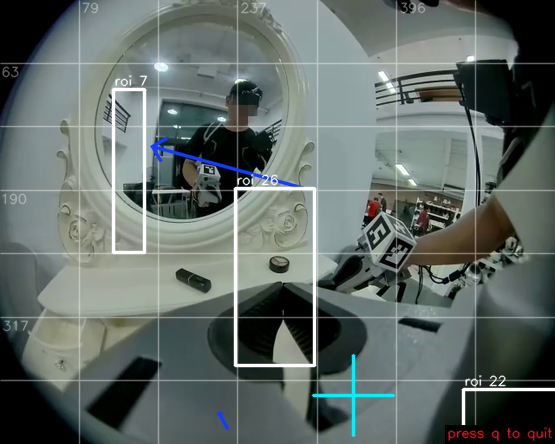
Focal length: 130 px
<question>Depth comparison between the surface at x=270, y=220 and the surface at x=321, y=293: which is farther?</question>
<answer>Ranking the surface at x=270, y=220 and the surface at x=321, y=293 by depth, the farther comes out as the surface at x=270, y=220.</answer>
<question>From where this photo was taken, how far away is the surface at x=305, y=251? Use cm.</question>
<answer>The distance from the camera to the surface at x=305, y=251 comes out to 41 cm.</answer>
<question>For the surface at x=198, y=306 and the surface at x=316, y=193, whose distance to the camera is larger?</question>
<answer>Checking the surface at x=198, y=306 against the surface at x=316, y=193, the farther from the camera turns out to be the surface at x=316, y=193.</answer>
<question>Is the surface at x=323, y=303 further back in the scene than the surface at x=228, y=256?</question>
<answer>Nope.</answer>
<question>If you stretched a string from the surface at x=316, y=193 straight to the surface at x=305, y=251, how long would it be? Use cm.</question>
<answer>The surface at x=305, y=251 lies at a distance from the surface at x=316, y=193 of about 20 cm.</answer>
